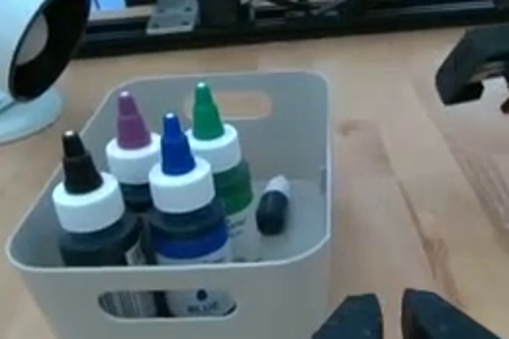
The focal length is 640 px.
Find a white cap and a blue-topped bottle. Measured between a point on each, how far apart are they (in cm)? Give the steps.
White cap: pixel (89, 212), depth ≈ 26.7 cm
Blue-topped bottle: pixel (188, 230), depth ≈ 28.0 cm
Difference in the image plane ≈ 4.0 cm
Depth difference = 28.0 - 26.7 = 1.3 cm
Straight-line distance = √(difference in the image plane² + depth difference²) = √(4.0² + 1.3²) = 4.2 cm
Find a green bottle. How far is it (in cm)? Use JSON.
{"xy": [214, 138], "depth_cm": 30.8}
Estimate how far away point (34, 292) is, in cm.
26.7
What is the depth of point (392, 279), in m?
0.371
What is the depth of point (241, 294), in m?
0.266
